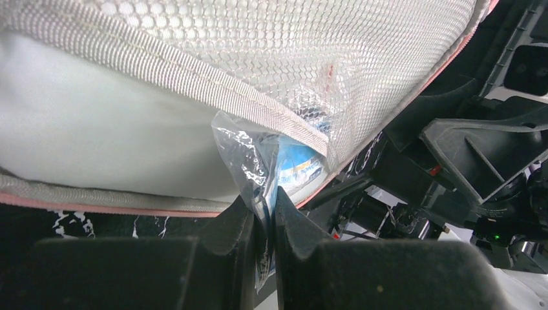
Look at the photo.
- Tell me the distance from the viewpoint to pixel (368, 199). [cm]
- Around 53.1 centimetres
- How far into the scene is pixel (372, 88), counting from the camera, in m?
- Around 0.178 metres
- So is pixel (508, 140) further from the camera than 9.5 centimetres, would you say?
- Yes
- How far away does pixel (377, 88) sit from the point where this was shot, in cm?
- Around 18.2 centimetres
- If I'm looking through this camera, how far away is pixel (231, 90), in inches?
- Around 4.1 inches
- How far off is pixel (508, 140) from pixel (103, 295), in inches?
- Around 10.8 inches
